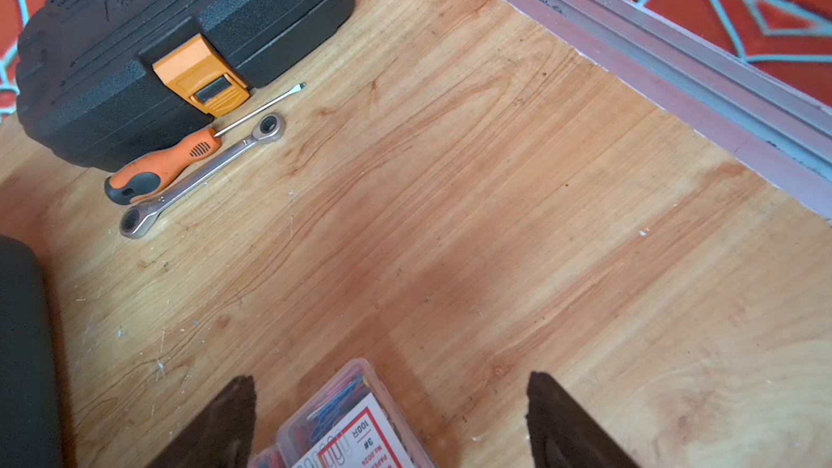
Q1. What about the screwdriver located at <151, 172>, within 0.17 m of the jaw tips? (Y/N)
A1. N

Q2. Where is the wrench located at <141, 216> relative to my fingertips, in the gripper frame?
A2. 0.181 m left, then 0.040 m down, then 0.155 m forward

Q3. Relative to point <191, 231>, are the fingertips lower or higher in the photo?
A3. lower

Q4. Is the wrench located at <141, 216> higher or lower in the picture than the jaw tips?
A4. higher

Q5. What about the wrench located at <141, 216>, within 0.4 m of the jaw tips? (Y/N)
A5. Y

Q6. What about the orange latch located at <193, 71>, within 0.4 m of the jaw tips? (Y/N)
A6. Y

